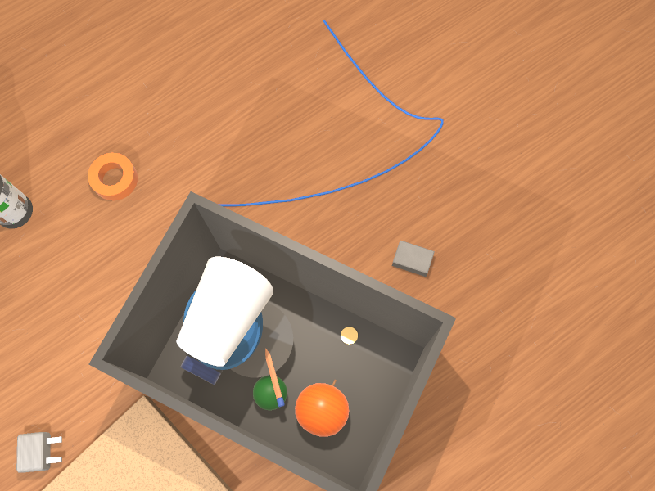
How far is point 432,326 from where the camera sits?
73.5cm

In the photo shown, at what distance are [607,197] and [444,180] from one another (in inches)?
8.13

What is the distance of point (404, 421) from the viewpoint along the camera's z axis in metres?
0.674

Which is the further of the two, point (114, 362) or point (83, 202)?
point (83, 202)

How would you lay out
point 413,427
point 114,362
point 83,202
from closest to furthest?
point 114,362 → point 413,427 → point 83,202

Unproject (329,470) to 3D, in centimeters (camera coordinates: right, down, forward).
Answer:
(0.2, 25.8, 82.2)

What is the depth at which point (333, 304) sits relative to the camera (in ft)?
2.877

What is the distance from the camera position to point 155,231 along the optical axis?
0.912 metres

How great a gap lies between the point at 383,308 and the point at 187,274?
230 millimetres

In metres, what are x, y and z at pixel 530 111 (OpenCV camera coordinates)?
(0.269, -0.177, 0.950)

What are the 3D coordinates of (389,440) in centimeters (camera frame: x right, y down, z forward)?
(5.8, 18.2, 66.9)

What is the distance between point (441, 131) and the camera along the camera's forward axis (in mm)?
944

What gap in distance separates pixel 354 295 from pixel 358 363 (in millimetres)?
119

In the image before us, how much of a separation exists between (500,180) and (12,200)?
1.993 ft

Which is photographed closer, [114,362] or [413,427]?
[114,362]

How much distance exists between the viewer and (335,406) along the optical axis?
0.786m

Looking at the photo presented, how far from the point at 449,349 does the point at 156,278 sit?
14.09 inches

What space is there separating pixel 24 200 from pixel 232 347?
1.274 ft

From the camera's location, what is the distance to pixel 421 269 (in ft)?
2.857

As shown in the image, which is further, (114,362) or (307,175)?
(307,175)

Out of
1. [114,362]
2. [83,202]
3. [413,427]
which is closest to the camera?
[114,362]

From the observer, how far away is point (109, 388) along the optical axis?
85.6 cm

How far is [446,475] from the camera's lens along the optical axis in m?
0.820
